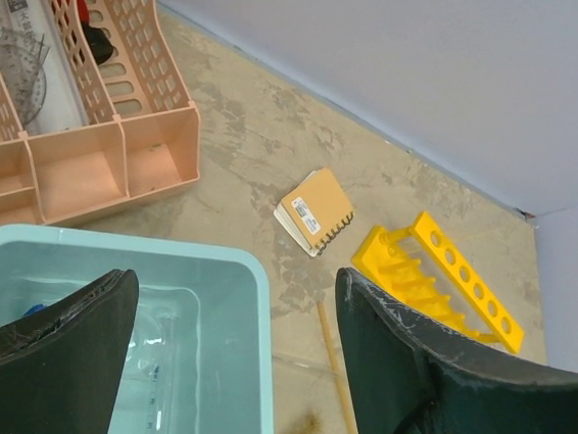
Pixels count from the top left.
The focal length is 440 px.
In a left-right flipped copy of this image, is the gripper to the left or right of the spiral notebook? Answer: right
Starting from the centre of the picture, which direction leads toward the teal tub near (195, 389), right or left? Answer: left
